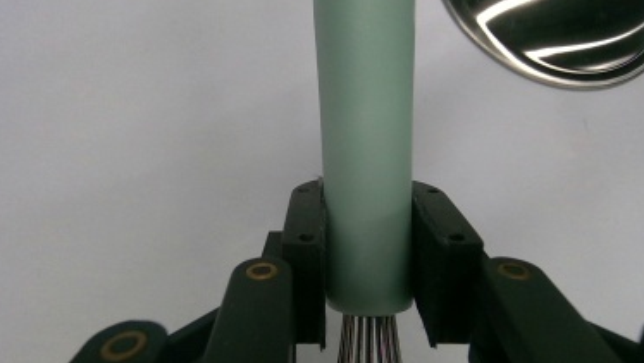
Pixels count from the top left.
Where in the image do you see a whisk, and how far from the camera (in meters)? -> (365, 140), 0.082m
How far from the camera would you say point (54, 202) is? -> Close to 0.155m.
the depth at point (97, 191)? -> Looks like 0.157m.
